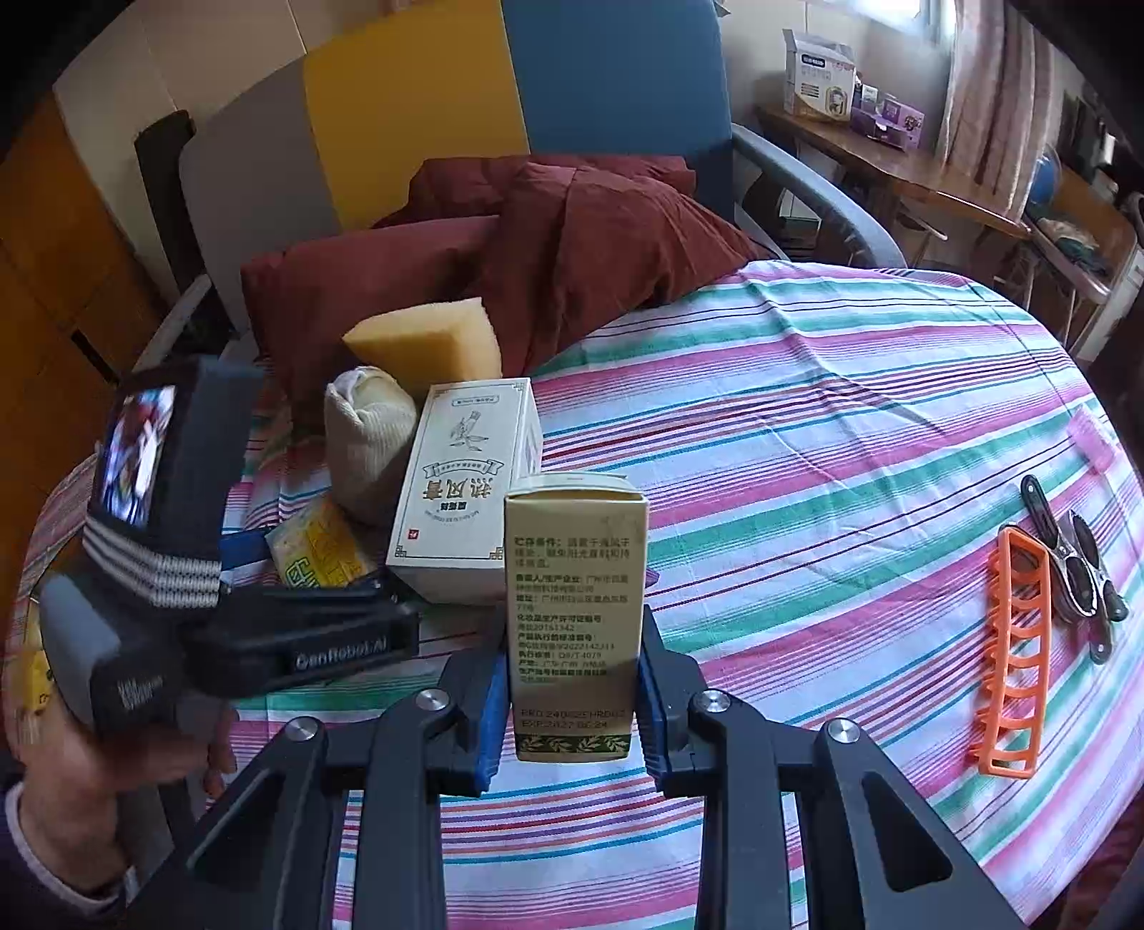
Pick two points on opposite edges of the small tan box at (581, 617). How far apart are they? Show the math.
Real span ≈ 3.0 cm
Endpoints: (508, 617), (641, 617)
Span in the image = 641 - 508 = 133 px
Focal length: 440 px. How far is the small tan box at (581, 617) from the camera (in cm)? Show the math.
Depth = focal length × real span / span in the image = 440 × 3.0 / 133 = 9.9 cm
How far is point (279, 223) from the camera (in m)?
0.602
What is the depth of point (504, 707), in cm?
9.4
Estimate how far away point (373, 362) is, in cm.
20.3
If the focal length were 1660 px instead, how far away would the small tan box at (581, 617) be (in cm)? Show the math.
Depth = focal length × real span / span in the image = 1660 × 3.0 / 133 = 37.4 cm
